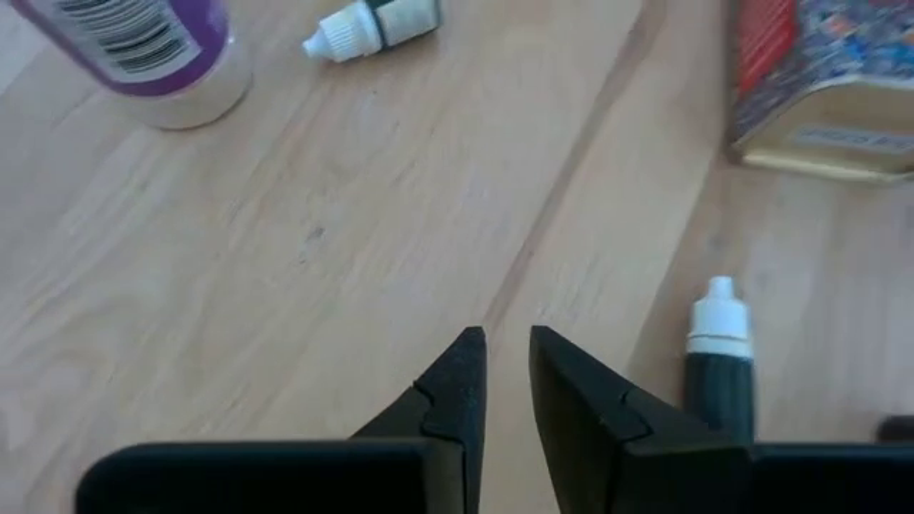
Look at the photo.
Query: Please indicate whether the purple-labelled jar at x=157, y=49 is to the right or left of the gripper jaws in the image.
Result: left
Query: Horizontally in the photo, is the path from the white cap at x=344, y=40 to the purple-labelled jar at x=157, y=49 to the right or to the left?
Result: left
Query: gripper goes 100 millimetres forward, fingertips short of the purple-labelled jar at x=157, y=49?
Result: no
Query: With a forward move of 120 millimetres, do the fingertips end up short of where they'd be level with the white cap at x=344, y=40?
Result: no
